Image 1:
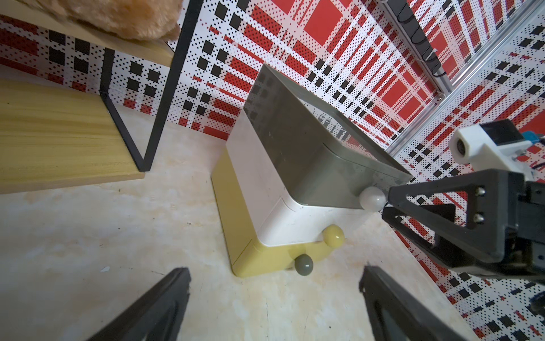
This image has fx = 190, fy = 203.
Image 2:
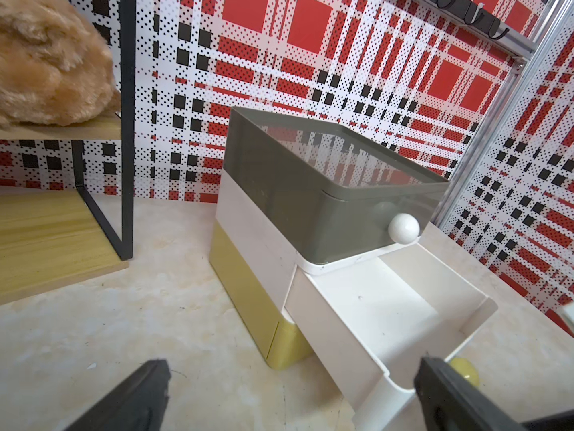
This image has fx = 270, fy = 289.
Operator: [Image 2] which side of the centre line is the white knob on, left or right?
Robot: Right
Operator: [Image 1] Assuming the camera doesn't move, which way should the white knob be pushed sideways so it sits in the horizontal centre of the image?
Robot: Left
